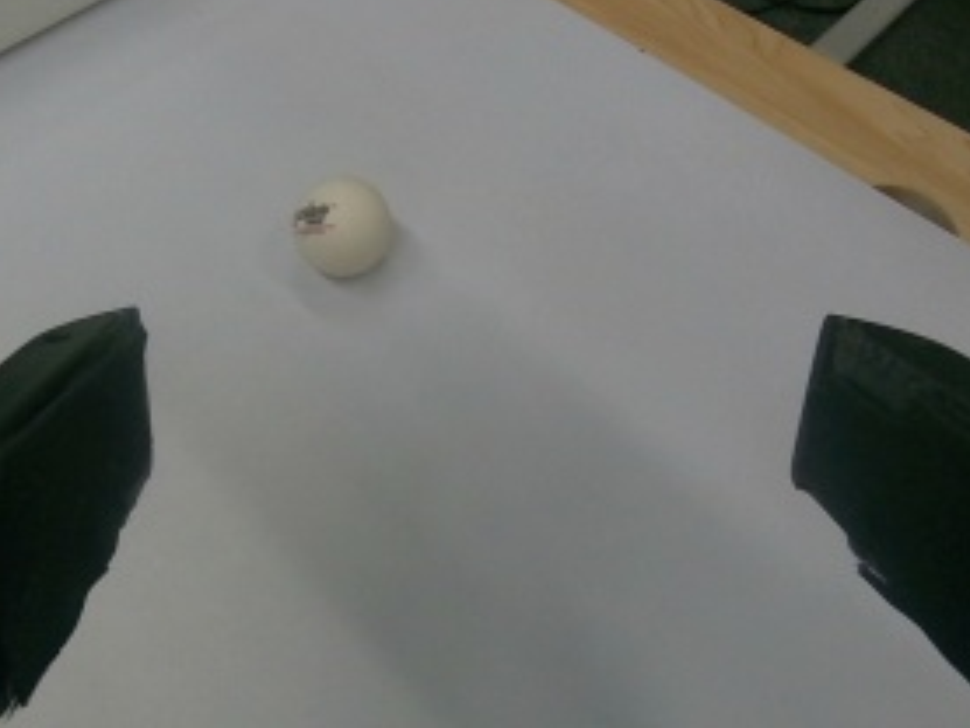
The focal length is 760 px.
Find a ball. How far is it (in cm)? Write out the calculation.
Pixel: (341, 225)
Edges: (344, 176), (344, 278)
Span in pixels = 278 - 176 = 102 px
Physical span ≈ 3.9 cm
Depth = focal length · physical span / span in pixels = 760 · 3.9 / 102 = 29.1 cm
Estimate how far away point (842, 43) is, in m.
1.390
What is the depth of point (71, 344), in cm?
7.8
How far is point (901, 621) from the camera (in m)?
0.258
